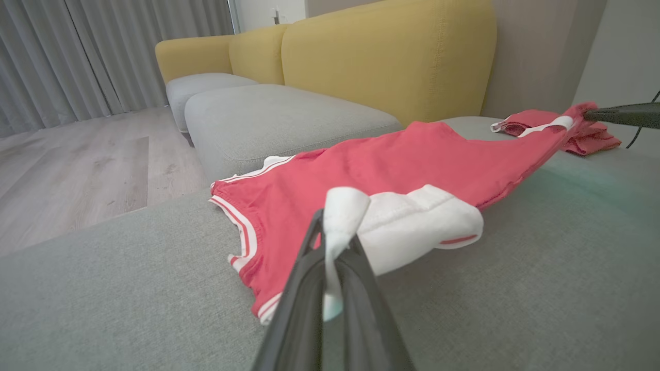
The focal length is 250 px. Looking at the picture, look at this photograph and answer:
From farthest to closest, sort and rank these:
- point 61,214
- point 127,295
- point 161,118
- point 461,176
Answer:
point 161,118 > point 61,214 > point 461,176 > point 127,295

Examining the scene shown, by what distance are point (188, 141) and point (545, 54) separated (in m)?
1.82

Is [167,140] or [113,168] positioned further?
[167,140]

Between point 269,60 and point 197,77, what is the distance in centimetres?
79.5

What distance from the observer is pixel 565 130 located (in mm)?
258

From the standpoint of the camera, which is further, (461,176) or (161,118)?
(161,118)

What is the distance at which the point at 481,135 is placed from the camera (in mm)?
484

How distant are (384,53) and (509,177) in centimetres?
73.9

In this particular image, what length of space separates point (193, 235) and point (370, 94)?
2.720 feet

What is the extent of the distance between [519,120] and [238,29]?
3229mm

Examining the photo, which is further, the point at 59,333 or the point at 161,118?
the point at 161,118

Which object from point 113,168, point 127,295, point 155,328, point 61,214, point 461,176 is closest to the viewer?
point 155,328

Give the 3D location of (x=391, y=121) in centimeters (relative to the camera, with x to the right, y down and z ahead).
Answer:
(18.3, -22.3, 75.1)

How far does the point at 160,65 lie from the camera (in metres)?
2.18

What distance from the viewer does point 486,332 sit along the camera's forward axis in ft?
0.56

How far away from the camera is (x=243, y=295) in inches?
7.73

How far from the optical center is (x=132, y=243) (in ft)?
0.87

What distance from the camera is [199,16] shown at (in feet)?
9.00

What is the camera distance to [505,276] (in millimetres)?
205

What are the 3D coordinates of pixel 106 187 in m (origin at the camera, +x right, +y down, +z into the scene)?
(-1.090, -0.044, 1.190)

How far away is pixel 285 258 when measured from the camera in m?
0.21

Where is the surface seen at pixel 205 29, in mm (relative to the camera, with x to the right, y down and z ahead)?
(-1430, -1926, 2831)

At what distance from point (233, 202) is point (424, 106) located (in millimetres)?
672
